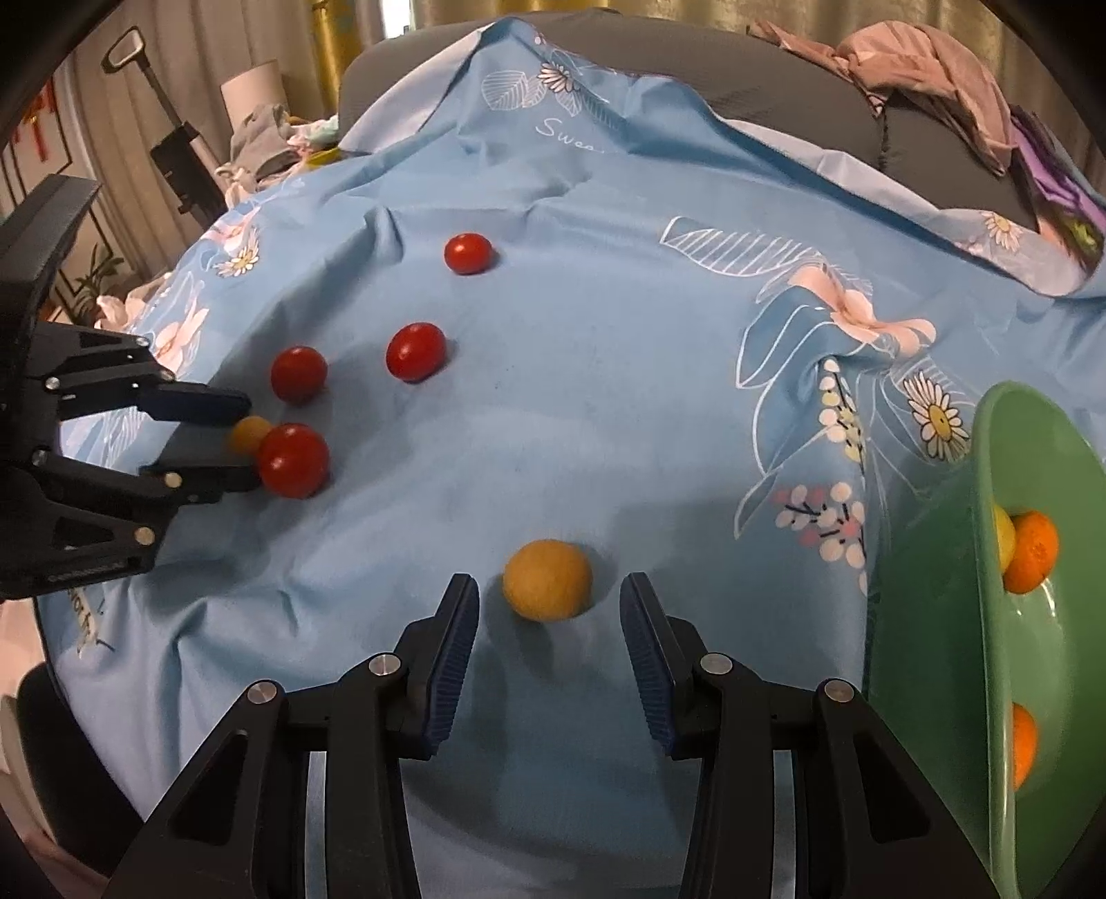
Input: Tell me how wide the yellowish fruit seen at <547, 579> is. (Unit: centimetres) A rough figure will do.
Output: Close to 3 centimetres.
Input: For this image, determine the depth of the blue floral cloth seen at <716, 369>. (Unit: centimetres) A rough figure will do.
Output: The depth is 19 centimetres.
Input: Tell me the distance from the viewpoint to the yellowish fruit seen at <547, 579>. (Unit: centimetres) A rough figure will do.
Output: The camera is 12 centimetres from the yellowish fruit seen at <547, 579>.
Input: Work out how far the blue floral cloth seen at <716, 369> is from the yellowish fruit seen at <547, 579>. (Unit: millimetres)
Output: It comes to 132 millimetres.
